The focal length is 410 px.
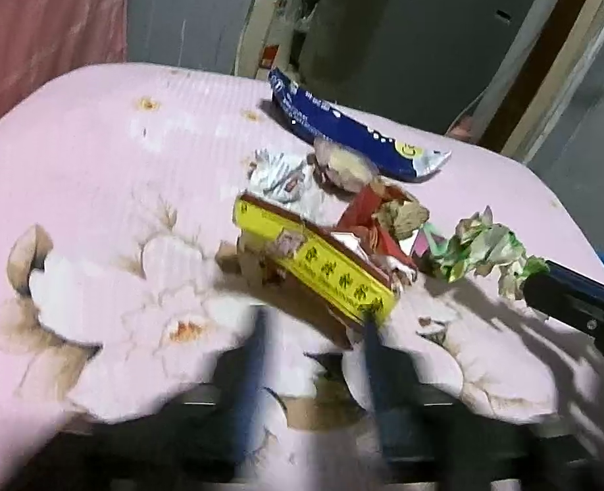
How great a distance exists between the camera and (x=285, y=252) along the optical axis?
13.7cm

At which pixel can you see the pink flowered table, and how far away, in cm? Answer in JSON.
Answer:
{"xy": [57, 193], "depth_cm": 15.4}

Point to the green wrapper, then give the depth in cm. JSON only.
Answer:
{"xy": [479, 249], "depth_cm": 17.4}

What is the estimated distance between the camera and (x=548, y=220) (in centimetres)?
29.2

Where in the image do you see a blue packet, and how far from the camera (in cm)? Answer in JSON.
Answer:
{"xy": [354, 133], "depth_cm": 27.5}

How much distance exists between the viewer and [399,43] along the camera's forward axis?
101.7cm

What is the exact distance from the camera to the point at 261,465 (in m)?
0.109

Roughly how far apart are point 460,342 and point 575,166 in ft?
3.213

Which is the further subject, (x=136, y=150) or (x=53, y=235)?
(x=136, y=150)

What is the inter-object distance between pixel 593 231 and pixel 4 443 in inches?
42.62

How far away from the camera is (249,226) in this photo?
0.138 meters

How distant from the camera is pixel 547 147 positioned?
896 mm

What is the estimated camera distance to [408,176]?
10.47 inches

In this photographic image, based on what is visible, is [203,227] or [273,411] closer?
[273,411]

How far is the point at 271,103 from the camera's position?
10.69 inches

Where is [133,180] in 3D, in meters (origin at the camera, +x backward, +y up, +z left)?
(-0.176, 0.030, 0.079)

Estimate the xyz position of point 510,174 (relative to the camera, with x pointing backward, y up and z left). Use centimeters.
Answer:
(-33.6, 6.4, -19.4)

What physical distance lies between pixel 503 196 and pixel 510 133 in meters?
0.783

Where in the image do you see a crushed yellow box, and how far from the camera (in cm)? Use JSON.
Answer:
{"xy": [315, 272], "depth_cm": 13.6}

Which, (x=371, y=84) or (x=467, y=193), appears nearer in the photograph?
(x=467, y=193)

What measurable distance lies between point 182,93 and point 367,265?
171 millimetres
